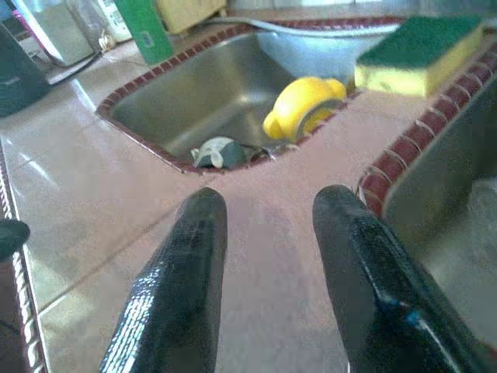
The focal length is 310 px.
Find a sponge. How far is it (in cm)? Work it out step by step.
Pixel: (423, 43)
Edge pixels: (374, 90), (474, 15)
Apparent size = √((474 - 374)² + (90 - 15)²) = 125 px
Real size ≈ 10.3 cm
Depth = focal length × real size / apparent size = 310 × 10.3 / 125 = 25.5 cm
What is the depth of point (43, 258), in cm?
23.4
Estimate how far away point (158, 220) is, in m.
0.23
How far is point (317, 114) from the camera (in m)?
0.43
